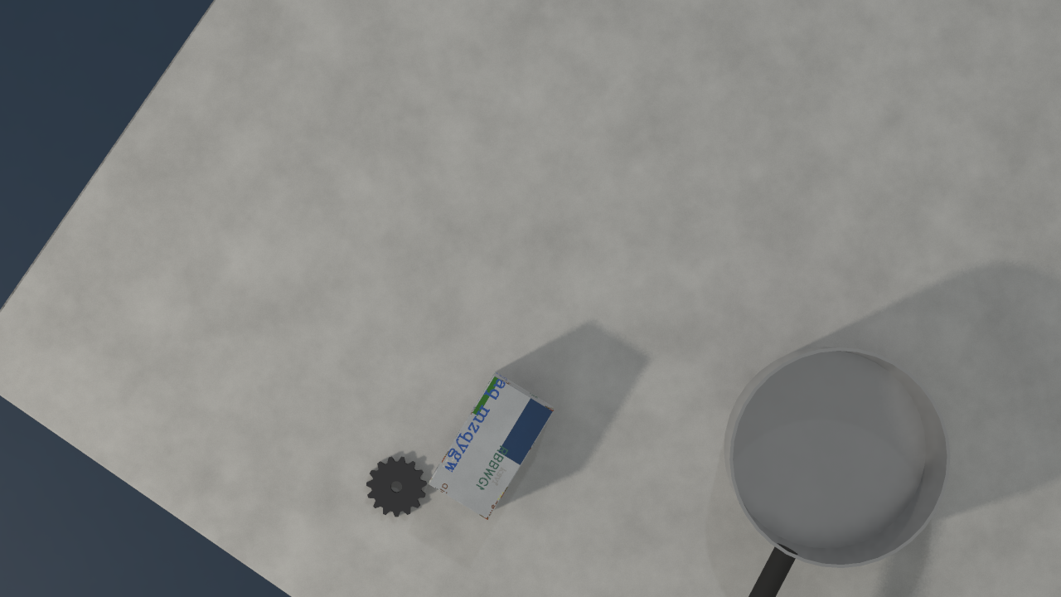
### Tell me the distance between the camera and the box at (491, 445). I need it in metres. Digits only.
2.51

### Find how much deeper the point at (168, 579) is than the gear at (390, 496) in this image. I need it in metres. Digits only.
0.65

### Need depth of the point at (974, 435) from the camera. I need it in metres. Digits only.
2.59

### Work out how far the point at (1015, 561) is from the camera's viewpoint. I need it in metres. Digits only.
2.60

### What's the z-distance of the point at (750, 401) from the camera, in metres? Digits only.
2.59

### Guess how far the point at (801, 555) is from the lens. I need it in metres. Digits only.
2.49

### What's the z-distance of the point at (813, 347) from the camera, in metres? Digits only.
2.59

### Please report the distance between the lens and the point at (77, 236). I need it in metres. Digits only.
2.59

